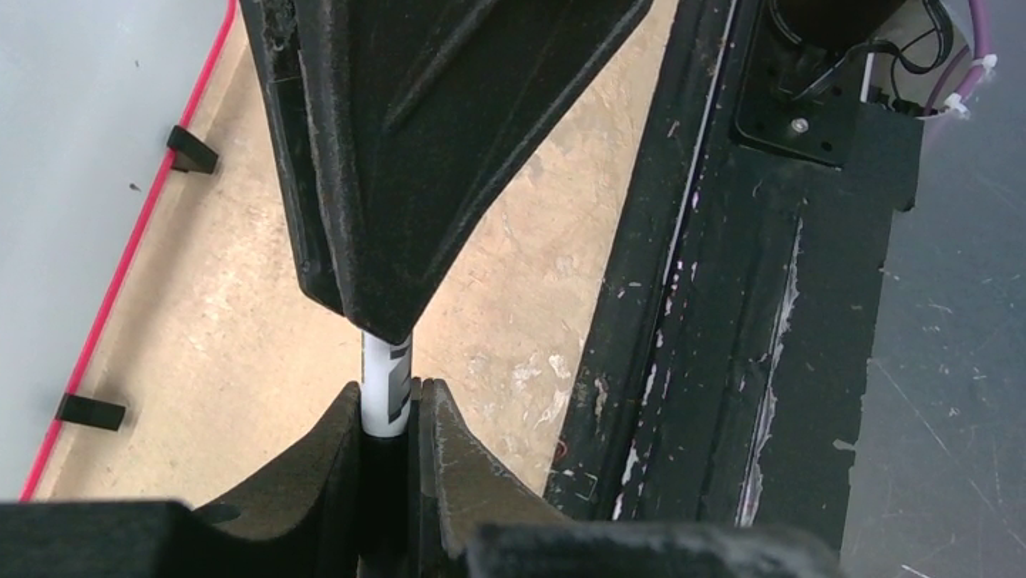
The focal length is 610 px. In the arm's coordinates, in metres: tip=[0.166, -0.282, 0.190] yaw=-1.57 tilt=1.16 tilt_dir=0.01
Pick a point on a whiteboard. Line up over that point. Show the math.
Whiteboard: at (13, 56)
Going straight down, the gripper lands at: (399, 390)
Error right in the image: about -0.166 m
Error up in the image: about 0.146 m
Image right, in the arm's axes = (cos(yaw), sin(yaw)) = (cos(-1.57), sin(-1.57)) = (0.001, -1.000)
Image up, in the arm's axes = (-sin(yaw), cos(yaw)) = (1.000, 0.001)
Move = error right * image right + error up * image up = -0.166 * (0.001, -1.000) + 0.146 * (1.000, 0.001) = (0.146, 0.166) m
Target = tip + move = (0.166, -0.282) + (0.146, 0.166) = (0.312, -0.116) m
Length of the move = sqrt(0.146^2 + 0.166^2) = 0.221 m
Lined up before the move (within 0.02 m)? 0.221 >= 0.02, so no
